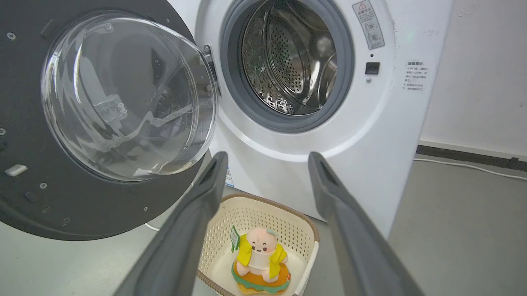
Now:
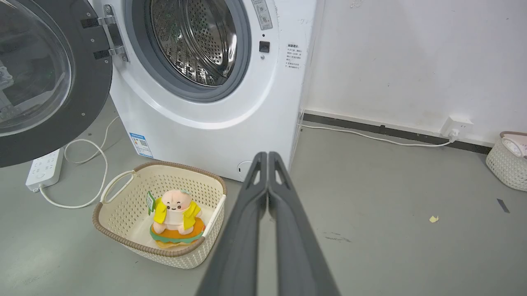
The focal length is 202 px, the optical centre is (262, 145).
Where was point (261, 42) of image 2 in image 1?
[368, 64]
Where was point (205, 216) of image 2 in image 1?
[291, 263]
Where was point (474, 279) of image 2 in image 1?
out of view
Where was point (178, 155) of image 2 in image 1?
[259, 186]
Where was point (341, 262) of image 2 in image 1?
out of view
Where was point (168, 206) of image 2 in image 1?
[253, 246]
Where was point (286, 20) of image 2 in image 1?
[407, 33]
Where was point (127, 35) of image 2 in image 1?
[222, 71]
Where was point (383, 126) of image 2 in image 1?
[515, 158]
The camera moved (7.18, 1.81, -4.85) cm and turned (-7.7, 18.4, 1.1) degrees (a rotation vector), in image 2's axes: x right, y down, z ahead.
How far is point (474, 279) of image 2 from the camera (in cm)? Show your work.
Match in image 1: out of view, so can't triangulate
Depth ≈ 50.8 cm
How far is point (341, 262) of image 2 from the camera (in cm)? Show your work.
Match in image 1: out of view, so can't triangulate
Depth ≈ 54.9 cm
